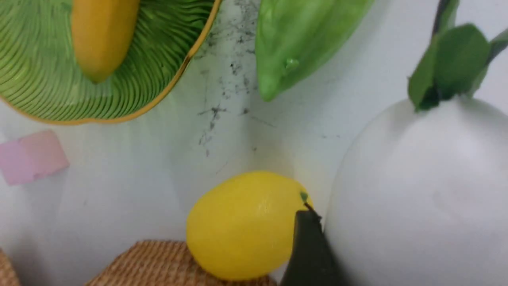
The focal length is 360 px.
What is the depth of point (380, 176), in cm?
8.2
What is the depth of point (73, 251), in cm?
34.4
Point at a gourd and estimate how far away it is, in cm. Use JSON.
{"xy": [104, 18], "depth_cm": 19.7}
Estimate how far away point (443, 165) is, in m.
0.074
